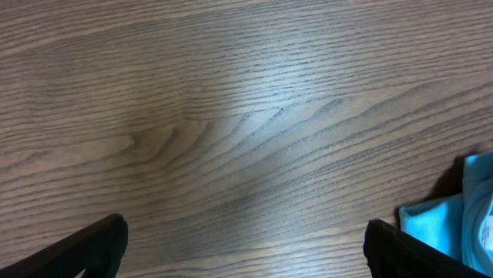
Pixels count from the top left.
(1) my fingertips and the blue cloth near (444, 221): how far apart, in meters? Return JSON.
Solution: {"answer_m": 0.23}
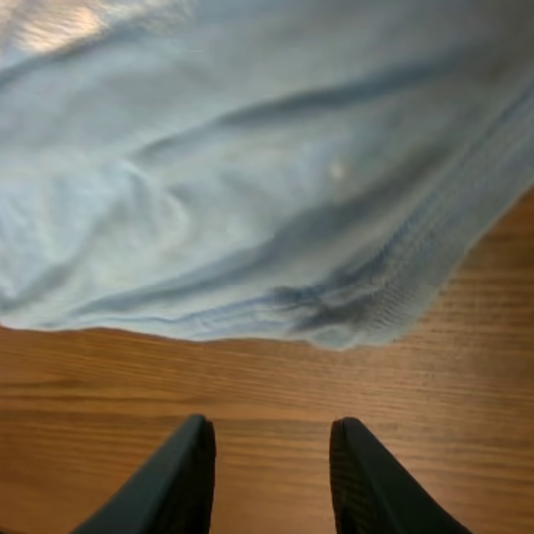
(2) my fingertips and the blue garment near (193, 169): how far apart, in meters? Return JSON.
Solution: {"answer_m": 0.10}
